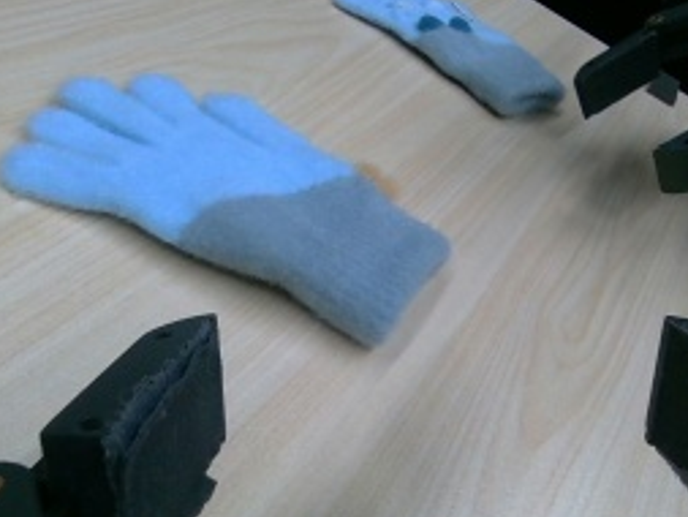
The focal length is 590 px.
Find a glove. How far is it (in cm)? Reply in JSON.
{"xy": [172, 161], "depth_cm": 18.6}
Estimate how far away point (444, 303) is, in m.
0.201
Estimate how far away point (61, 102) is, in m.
0.195
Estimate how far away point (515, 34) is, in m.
0.377
